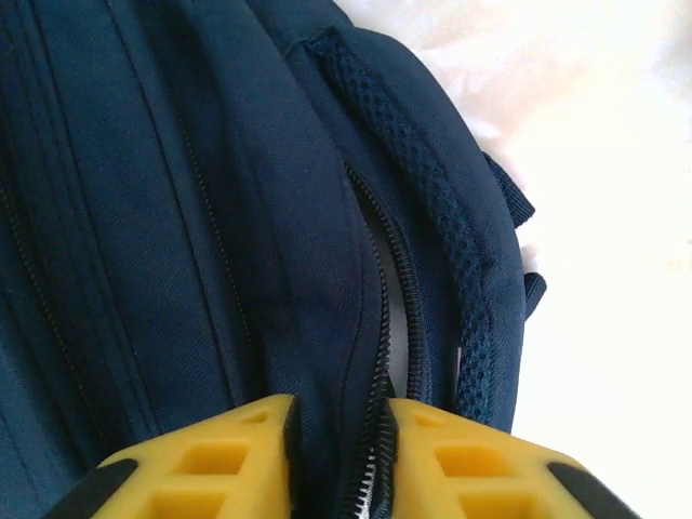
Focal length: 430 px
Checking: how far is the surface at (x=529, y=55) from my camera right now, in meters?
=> 0.150 m
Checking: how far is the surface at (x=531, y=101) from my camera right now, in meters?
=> 0.153 m
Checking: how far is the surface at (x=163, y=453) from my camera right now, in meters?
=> 0.066 m
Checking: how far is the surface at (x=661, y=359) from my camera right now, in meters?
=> 0.159 m
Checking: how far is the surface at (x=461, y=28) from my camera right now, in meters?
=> 0.154 m
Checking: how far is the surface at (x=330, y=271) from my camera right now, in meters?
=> 0.106 m
